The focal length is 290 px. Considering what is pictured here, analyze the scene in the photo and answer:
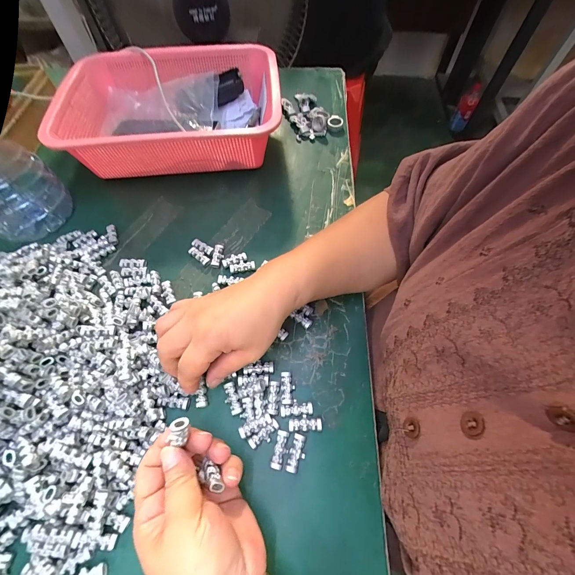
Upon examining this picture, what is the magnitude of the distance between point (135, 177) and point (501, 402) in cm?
48.3

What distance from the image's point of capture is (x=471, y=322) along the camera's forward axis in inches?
7.05

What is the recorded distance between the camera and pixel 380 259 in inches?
11.56

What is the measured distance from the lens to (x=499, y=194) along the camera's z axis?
19.1 cm

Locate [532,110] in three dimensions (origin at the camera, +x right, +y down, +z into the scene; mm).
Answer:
(151, -109, 181)

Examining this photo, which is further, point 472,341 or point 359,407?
point 359,407

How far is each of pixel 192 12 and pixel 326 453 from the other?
686 millimetres

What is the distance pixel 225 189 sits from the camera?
0.421m

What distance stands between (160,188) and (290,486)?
39.7 centimetres

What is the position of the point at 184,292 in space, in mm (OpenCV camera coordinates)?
(-120, 5, 342)

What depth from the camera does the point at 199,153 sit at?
1.258 feet

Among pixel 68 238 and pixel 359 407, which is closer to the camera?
pixel 359 407

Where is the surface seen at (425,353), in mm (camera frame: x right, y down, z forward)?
(94, 45, 199)

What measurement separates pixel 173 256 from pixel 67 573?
0.962 ft

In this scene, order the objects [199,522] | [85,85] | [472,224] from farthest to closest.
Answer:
[85,85] → [472,224] → [199,522]

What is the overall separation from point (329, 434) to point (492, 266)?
0.629 feet

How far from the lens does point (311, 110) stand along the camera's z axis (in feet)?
1.582

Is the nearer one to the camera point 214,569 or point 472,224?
point 214,569

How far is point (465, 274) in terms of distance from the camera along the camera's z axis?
0.624 feet

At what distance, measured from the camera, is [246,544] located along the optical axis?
0.192m

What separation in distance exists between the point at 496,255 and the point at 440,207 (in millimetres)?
68

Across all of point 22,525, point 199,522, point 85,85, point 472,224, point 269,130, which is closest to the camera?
point 199,522

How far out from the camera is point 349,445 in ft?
0.859
